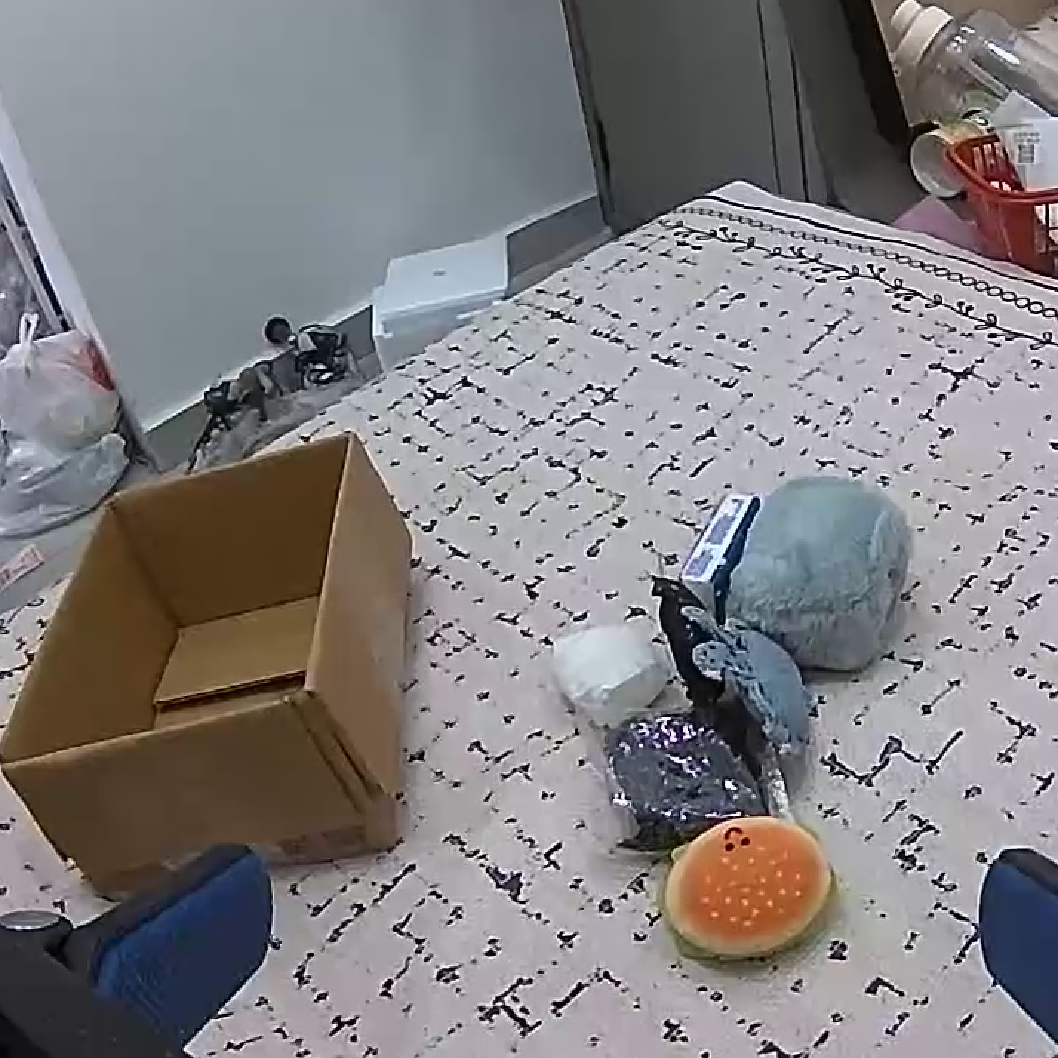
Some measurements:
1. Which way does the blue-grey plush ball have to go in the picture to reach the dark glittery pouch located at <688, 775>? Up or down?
down
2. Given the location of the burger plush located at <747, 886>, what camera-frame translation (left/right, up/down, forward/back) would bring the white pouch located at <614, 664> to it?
47 mm right / 71 mm down / 109 mm back
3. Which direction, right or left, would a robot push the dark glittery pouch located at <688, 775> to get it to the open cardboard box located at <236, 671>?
left
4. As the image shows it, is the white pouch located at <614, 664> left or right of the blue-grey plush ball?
left
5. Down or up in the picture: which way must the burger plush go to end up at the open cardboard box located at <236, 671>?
up
